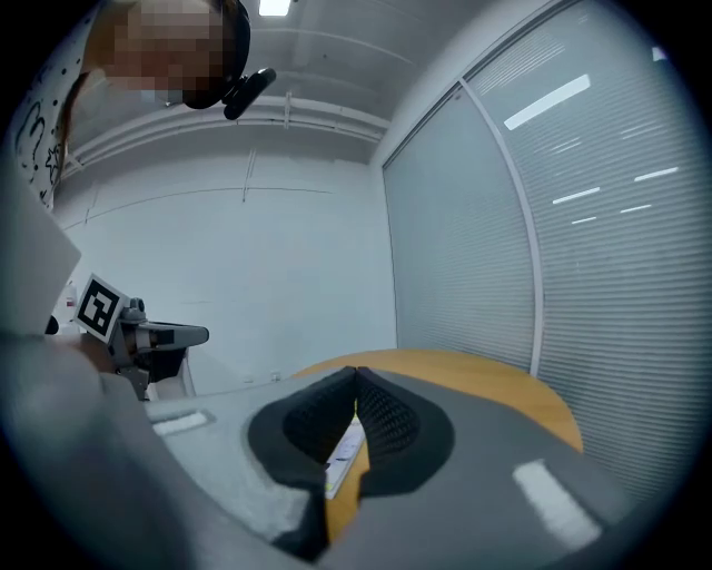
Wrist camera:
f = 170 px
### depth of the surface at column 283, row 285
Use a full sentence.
The depth at the surface at column 283, row 285 is 1.45 metres.

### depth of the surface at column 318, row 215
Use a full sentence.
The depth at the surface at column 318, row 215 is 1.61 metres.

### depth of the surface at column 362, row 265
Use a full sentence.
The depth at the surface at column 362, row 265 is 1.72 metres.

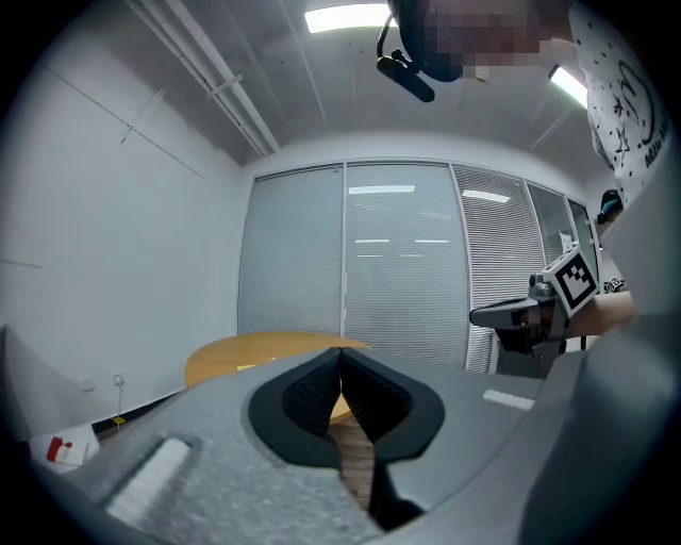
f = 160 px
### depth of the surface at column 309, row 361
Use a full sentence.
The depth at the surface at column 309, row 361 is 0.09 metres.

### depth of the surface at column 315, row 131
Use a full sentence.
The depth at the surface at column 315, row 131 is 1.67 metres.

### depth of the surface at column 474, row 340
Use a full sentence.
The depth at the surface at column 474, row 340 is 1.09 metres.

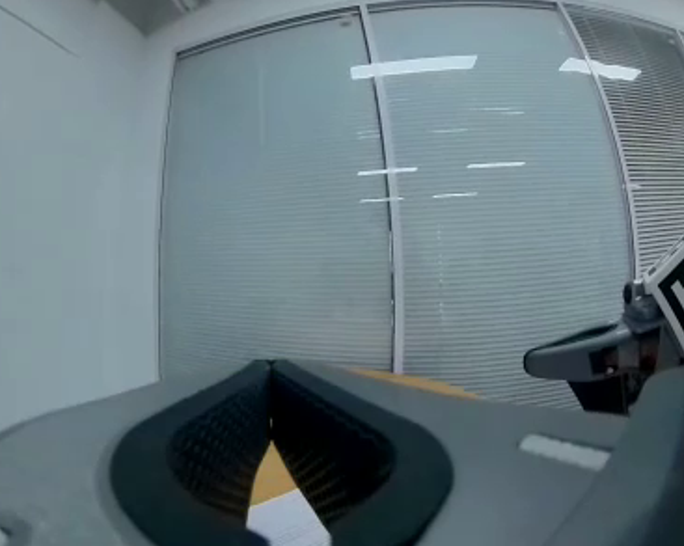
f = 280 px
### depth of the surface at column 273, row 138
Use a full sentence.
The depth at the surface at column 273, row 138 is 1.14 metres.

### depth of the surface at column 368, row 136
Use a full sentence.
The depth at the surface at column 368, row 136 is 1.11 metres.

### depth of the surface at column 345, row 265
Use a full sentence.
The depth at the surface at column 345, row 265 is 1.13 metres.

